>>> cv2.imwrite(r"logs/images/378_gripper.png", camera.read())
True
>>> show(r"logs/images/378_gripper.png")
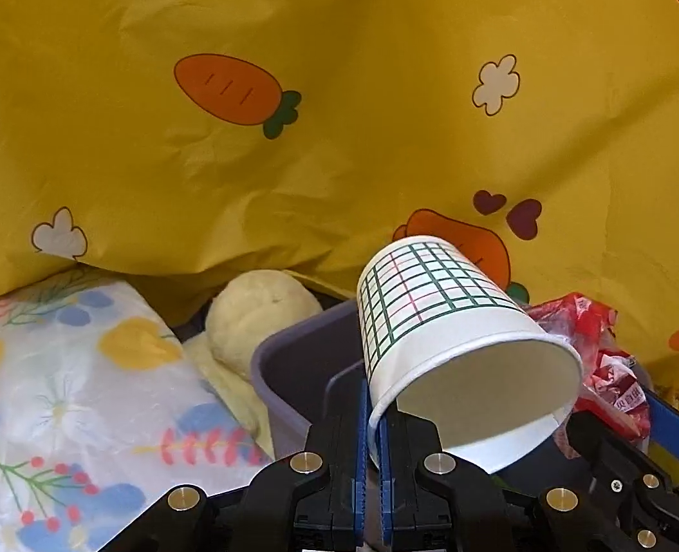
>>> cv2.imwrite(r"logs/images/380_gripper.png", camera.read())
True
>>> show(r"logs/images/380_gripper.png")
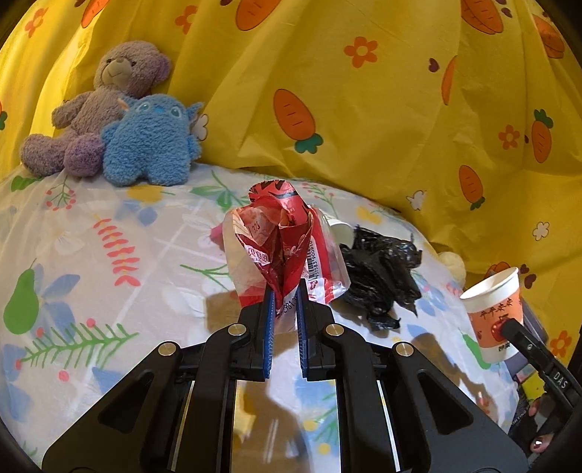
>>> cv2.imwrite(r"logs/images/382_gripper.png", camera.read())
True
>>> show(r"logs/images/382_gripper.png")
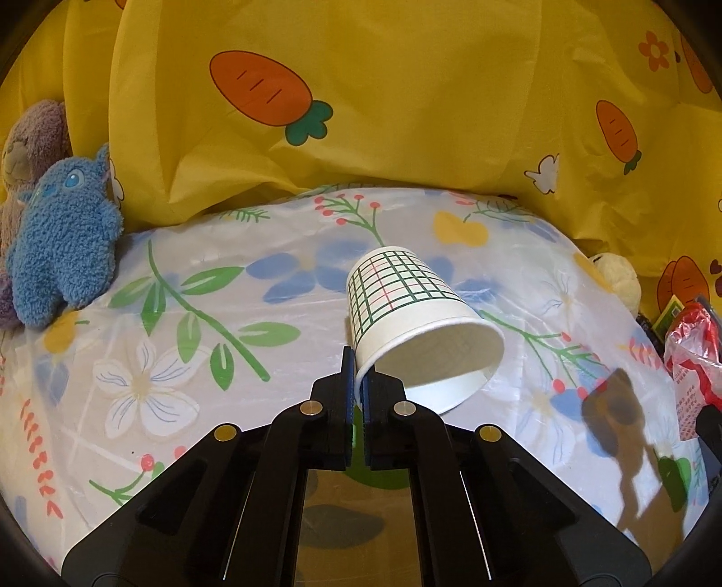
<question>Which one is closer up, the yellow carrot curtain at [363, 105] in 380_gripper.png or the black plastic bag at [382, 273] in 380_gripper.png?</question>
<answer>the black plastic bag</answer>
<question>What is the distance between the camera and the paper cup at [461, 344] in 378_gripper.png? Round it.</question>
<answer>0.09 m</answer>
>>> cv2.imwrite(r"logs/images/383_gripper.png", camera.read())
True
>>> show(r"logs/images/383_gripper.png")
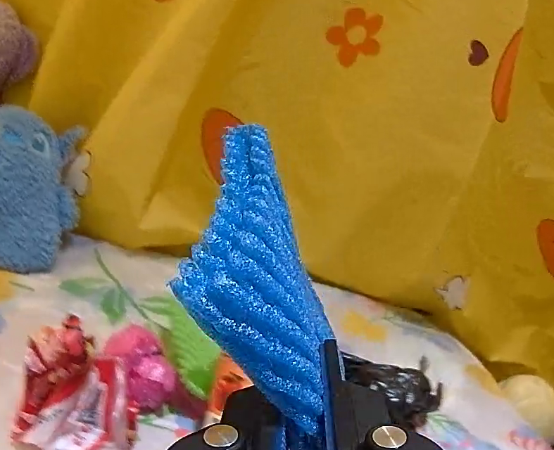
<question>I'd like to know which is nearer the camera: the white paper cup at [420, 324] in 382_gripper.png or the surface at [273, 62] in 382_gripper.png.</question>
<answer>the white paper cup at [420, 324] in 382_gripper.png</answer>
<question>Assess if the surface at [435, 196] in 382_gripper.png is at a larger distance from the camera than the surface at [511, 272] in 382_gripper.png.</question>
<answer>yes</answer>
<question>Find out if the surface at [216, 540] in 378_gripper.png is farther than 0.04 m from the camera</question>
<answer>yes</answer>
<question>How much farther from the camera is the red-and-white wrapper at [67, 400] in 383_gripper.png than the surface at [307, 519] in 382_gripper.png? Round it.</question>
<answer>0.11 m</answer>
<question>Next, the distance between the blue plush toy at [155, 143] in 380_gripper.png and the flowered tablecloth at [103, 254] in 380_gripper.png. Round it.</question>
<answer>0.21 m</answer>
